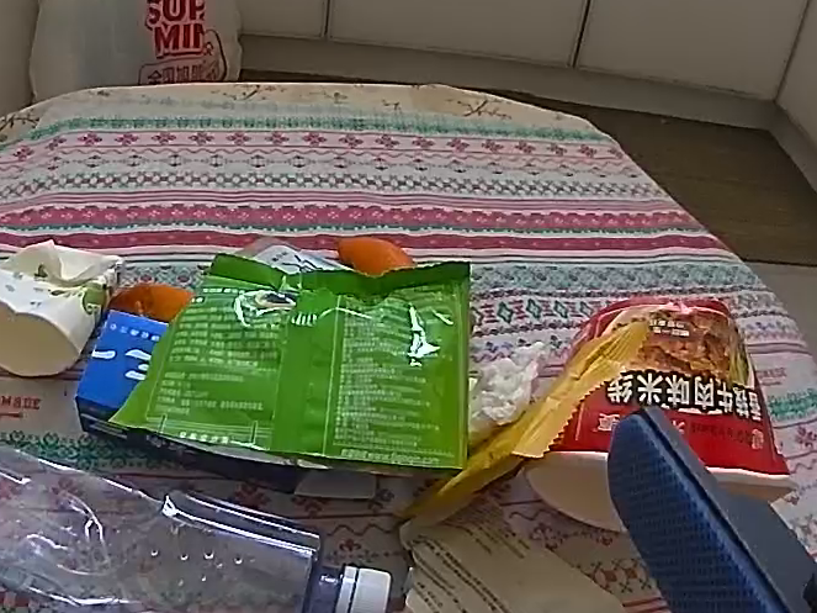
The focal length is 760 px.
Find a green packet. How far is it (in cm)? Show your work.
Pixel: (316, 370)
Endpoints: (151, 358), (469, 367)
Apparent size = √((469 − 151)² + (367 − 358)²) = 318 px
Physical size ≈ 13.7 cm
Depth = focal length × physical size ÷ apparent size = 760 × 13.7 ÷ 318 = 32.7 cm
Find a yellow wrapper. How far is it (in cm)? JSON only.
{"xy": [544, 444], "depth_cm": 21.6}
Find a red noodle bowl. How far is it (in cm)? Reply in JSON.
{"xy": [685, 395], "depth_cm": 28.7}
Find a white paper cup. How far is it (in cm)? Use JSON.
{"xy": [26, 315], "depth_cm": 34.4}
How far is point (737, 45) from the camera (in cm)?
109.9
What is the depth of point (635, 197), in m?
0.543
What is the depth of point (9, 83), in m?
0.913
